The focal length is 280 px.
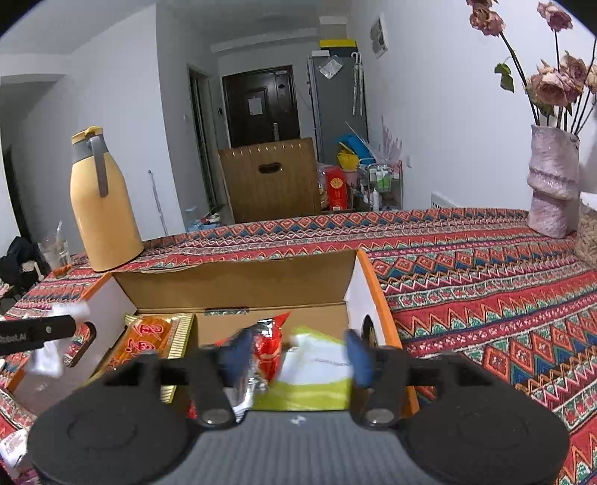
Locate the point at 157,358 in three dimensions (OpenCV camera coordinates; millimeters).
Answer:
(-48, 30, 82)

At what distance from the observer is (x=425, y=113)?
48.53 inches

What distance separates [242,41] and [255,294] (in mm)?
4689

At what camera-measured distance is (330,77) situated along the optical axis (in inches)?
93.03

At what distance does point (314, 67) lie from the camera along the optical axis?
2.319m

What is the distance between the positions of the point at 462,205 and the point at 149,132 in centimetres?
268.6

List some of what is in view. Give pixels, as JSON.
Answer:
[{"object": "green packet", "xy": [317, 377]}]

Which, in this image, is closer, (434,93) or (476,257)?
(476,257)

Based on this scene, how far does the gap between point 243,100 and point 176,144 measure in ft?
7.037

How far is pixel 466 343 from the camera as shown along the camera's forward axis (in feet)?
0.767

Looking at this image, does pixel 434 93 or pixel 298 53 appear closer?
pixel 434 93

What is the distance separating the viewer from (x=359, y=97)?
96.66 inches

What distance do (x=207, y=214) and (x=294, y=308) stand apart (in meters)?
3.283

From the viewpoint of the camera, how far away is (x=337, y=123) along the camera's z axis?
260.6 centimetres

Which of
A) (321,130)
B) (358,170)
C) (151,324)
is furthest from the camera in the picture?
(321,130)

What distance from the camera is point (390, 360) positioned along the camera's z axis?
8.6 cm

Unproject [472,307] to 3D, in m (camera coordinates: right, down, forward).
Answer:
(0.204, 0.045, 0.280)

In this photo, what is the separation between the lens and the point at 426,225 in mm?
510
